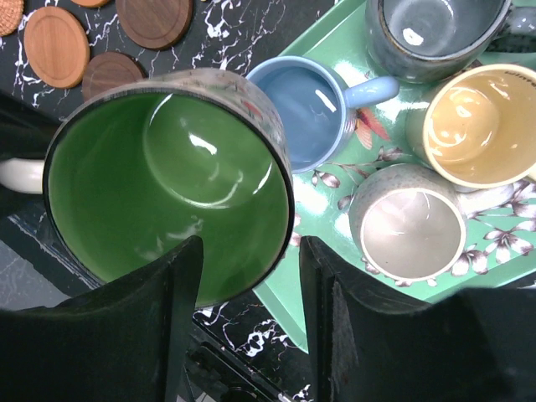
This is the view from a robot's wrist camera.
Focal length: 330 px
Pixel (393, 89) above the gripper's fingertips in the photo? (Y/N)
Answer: Y
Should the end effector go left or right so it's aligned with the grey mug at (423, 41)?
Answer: right
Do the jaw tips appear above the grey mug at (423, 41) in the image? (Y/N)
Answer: N
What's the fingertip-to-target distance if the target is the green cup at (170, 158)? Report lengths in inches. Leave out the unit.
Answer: 3.5
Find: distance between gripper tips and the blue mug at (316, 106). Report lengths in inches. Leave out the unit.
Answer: 8.6
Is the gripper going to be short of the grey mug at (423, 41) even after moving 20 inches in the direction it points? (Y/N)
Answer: N
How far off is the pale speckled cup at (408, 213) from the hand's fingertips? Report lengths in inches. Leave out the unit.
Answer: 9.2
